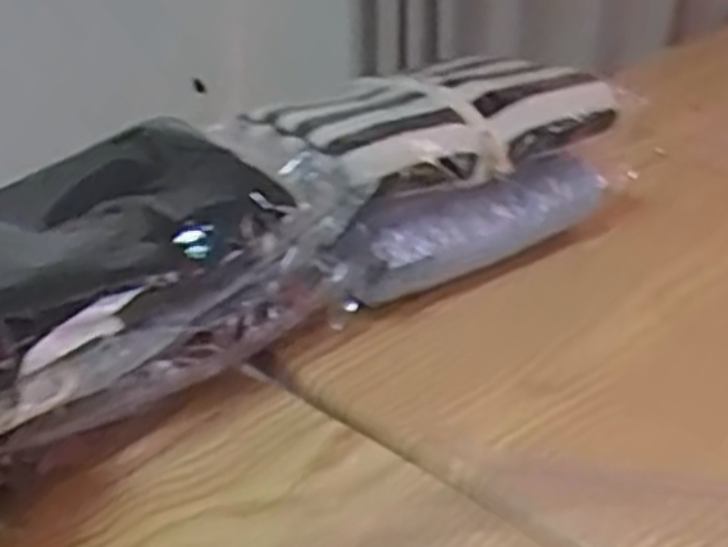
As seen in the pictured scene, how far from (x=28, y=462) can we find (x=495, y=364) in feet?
1.01

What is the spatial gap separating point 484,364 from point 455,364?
0.081 feet

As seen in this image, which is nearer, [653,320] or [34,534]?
[34,534]

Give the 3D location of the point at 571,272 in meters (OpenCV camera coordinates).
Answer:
(0.161, -0.001, 0.721)

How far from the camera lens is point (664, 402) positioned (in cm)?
58.0

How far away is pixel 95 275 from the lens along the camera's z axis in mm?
485

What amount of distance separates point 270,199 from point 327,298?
0.260ft

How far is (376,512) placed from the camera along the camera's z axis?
1.584 feet

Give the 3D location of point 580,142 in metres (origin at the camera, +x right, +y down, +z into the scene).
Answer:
(0.166, -0.100, 0.713)

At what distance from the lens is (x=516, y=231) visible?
66.7 cm

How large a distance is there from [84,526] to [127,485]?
0.03 m

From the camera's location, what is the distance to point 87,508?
48.2 cm

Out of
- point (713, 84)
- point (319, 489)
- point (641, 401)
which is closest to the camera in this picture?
point (319, 489)

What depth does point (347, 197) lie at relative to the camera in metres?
0.56

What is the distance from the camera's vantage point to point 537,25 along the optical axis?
1.54 metres

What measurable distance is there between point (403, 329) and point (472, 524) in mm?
179

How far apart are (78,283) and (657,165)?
0.58 metres

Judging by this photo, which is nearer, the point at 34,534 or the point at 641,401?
the point at 34,534

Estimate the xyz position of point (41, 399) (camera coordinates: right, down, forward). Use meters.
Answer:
(-0.164, 0.064, 0.470)

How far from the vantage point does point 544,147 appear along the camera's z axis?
671 millimetres

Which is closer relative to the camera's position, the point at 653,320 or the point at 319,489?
the point at 319,489

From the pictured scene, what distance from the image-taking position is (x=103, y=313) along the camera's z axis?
484 mm

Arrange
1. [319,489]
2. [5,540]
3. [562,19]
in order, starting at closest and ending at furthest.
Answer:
[5,540] < [319,489] < [562,19]
